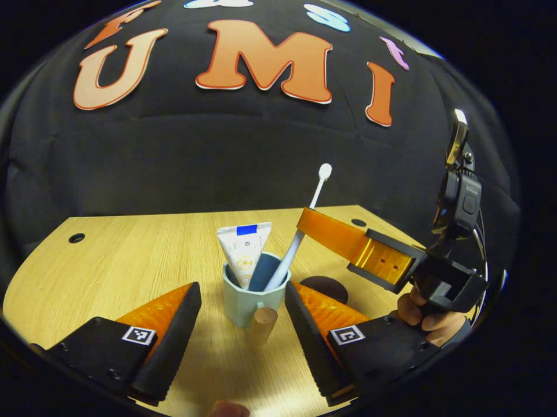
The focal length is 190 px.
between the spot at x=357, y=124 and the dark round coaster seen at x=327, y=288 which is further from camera spot at x=357, y=124
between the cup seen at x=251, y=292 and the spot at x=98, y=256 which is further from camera spot at x=98, y=256
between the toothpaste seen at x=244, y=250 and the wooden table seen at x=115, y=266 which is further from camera wooden table
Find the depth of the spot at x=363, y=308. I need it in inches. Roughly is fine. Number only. 10
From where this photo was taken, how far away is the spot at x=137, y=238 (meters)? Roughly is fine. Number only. 0.34
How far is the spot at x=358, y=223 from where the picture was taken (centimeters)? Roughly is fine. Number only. 57
